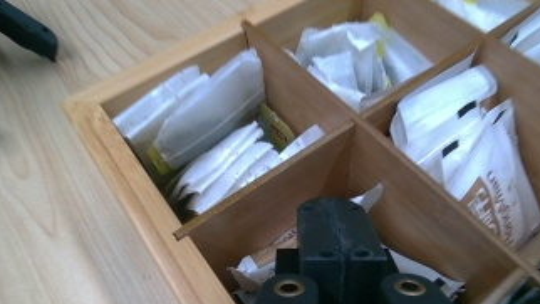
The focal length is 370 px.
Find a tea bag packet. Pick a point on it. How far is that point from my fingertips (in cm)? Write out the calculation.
Where the fingertips would meet: at (326, 229), depth ≈ 11.2 cm
Tea bag packet: at (220, 106), depth ≈ 15.3 cm
Ahead = object depth - fingertip depth = 15.3 - 11.2 = 4.1 cm
Right of the fingertips ≈ -4.1 cm
Down from the fingertips ≈ -4.9 cm
Straight-line distance = √(ahead² + right² + down²) = √(4.1² + (-4.1)² + (-4.9)²) = 7.6 cm
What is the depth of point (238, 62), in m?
0.15
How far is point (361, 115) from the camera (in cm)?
12.9
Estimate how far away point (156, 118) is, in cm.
13.9
